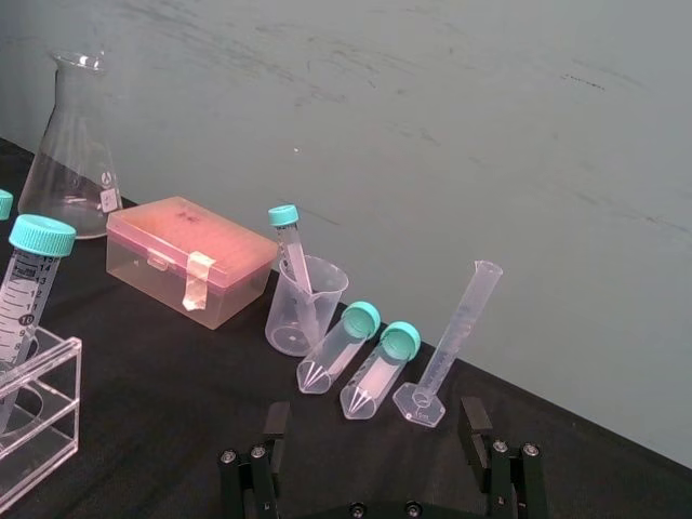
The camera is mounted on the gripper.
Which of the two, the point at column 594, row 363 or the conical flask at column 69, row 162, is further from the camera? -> The more distant is the point at column 594, row 363.
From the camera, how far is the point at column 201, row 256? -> I'd estimate 32.7 centimetres.
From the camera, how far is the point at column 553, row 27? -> Roughly 52.5 centimetres.
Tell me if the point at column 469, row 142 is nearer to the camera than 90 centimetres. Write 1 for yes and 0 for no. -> 1
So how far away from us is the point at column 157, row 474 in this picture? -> Approximately 22.9 centimetres.
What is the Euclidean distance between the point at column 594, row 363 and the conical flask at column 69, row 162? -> About 70.8 centimetres, straight-line.
